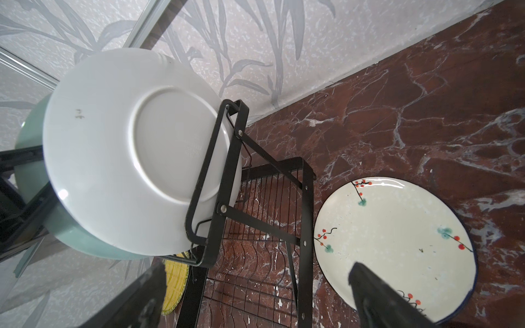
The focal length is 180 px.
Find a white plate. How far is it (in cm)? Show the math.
Position in the image: (130, 117)
Edges: (104, 241), (145, 49)
Size in pixels = √((145 - 104)² + (241 - 49)²) = 196 px
Actual size ≈ 16.5 cm
Depth = focal length × actual size / size in pixels = 180 × 16.5 / 196 = 15.2 cm
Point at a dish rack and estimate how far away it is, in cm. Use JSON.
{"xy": [247, 284], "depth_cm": 41.6}
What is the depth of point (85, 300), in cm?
62.7
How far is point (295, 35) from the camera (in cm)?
45.2
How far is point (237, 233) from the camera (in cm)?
50.0
